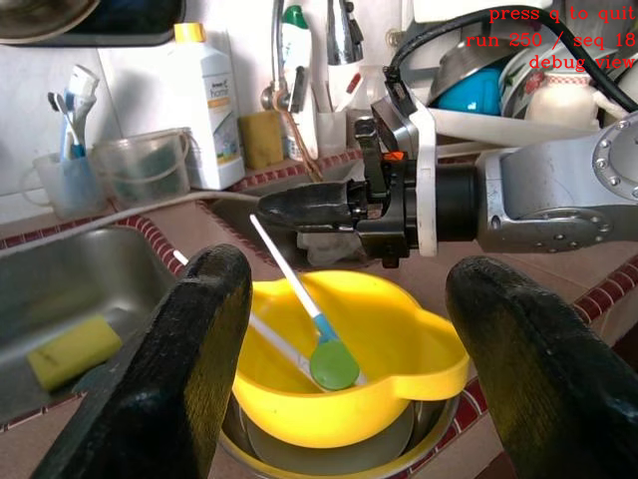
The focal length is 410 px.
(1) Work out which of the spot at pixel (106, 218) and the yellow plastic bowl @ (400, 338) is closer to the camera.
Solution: Closer: the yellow plastic bowl @ (400, 338)
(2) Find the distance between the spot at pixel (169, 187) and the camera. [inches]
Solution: The spot at pixel (169, 187) sits about 21.7 inches away.
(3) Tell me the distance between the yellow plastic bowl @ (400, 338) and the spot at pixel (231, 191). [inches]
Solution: Roughly 18.3 inches.
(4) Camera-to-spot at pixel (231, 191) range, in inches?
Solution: 25.2 inches, roughly.
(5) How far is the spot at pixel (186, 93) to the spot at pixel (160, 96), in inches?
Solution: Somewhere around 3.1 inches.
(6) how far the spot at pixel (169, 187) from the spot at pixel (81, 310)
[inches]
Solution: approx 8.4 inches
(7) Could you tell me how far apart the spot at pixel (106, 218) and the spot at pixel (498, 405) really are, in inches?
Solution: About 21.8 inches.
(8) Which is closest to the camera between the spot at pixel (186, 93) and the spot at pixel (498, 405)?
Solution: The nearer one is the spot at pixel (498, 405).
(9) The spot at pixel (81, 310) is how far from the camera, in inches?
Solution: 21.9 inches or so.
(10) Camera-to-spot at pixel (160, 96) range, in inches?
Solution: Depth: 24.1 inches.
